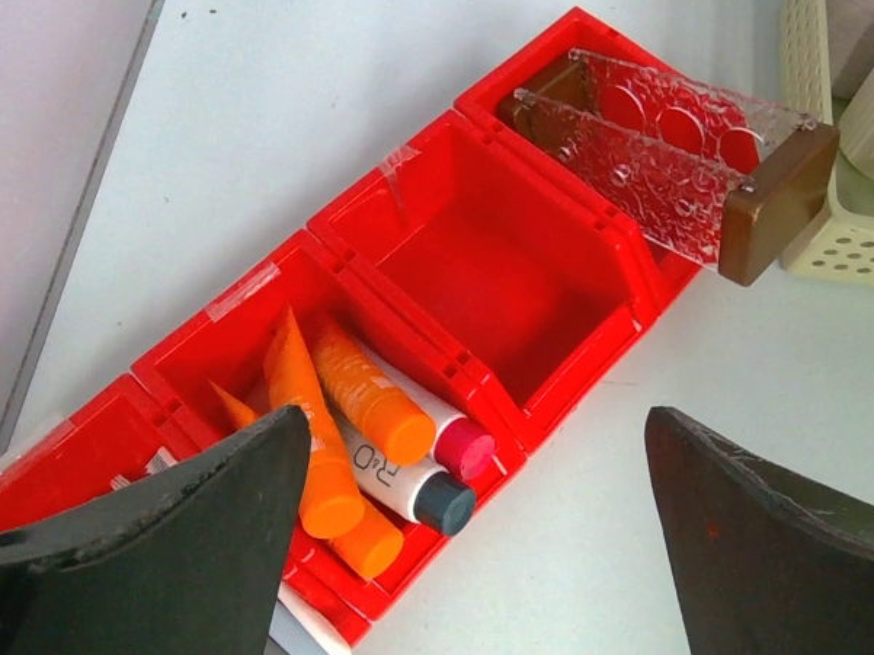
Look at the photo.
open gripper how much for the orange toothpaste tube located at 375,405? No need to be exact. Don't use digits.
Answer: Three centimetres
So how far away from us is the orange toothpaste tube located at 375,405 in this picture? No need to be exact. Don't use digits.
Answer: Thirty-one centimetres
